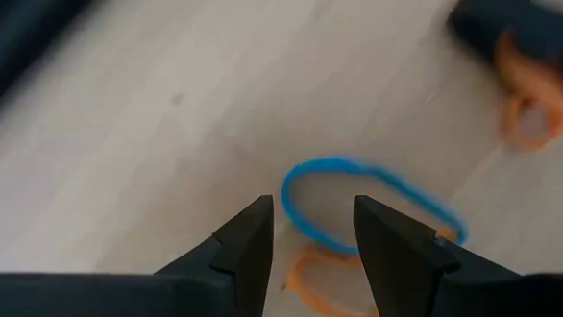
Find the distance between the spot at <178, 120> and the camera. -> About 12 cm
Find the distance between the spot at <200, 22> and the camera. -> About 12 cm
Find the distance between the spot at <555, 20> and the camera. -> About 11 cm
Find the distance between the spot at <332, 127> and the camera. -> About 12 cm
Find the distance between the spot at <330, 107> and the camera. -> About 12 cm
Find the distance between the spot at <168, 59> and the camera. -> About 12 cm
